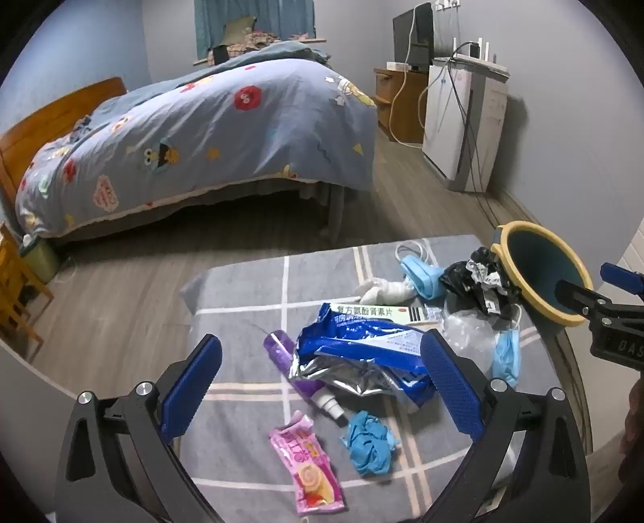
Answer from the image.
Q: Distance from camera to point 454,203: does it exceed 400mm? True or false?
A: True
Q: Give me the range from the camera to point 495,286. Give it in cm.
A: 26.4cm from the camera.
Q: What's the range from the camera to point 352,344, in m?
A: 0.221m.
